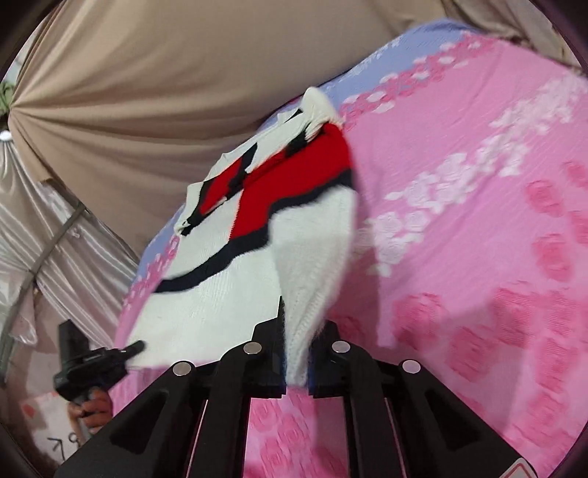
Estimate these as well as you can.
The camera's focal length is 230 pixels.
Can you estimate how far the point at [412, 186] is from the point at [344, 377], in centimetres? 17.7 centimetres
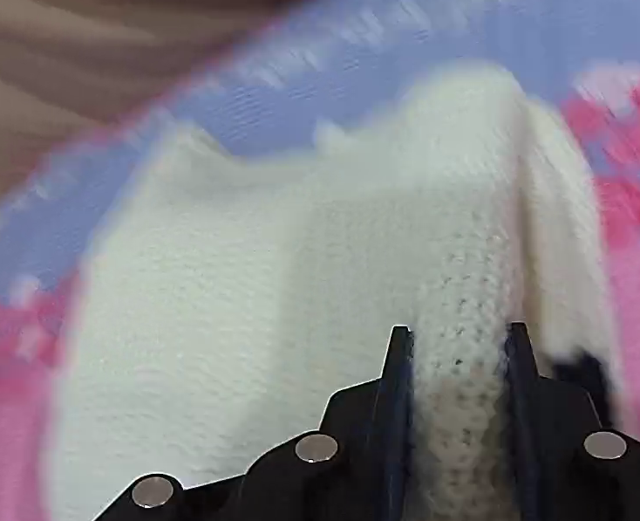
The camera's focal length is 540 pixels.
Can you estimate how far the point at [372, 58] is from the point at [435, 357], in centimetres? 28.0 centimetres
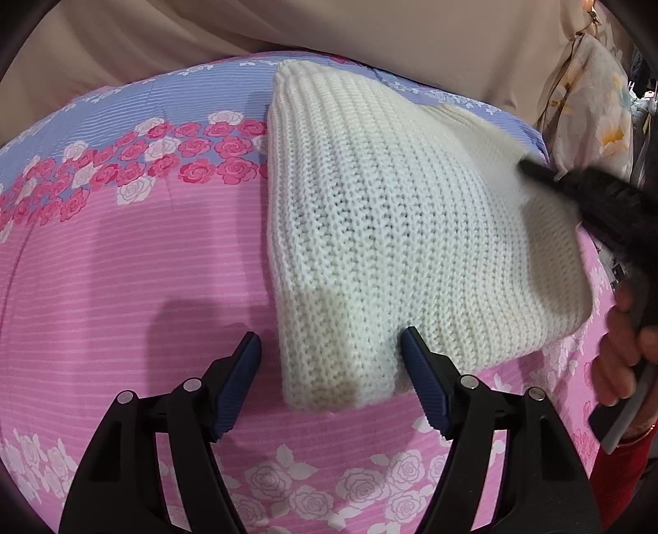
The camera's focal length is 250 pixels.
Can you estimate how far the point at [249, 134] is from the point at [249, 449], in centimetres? 25.1 centimetres
